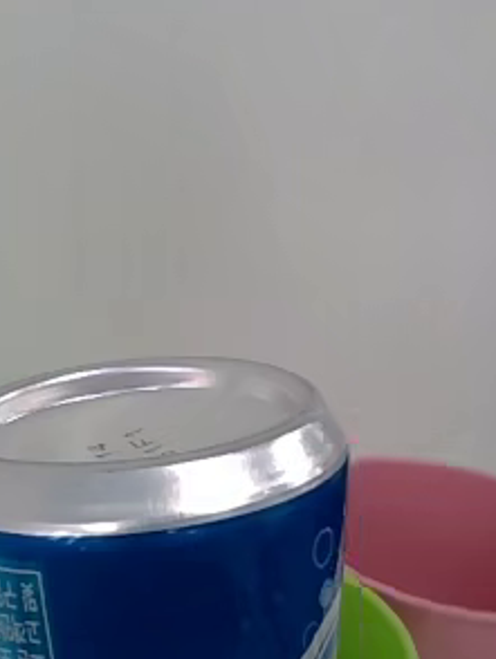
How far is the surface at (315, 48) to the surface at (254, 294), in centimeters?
14.3 centimeters.
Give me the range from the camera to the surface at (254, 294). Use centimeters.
54.3 centimeters.
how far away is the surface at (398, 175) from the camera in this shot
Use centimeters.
61.3 centimeters.
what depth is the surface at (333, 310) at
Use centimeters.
59.7 centimeters.
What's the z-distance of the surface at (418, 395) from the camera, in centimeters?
69.3 centimeters.
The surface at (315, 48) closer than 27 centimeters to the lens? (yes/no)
No.
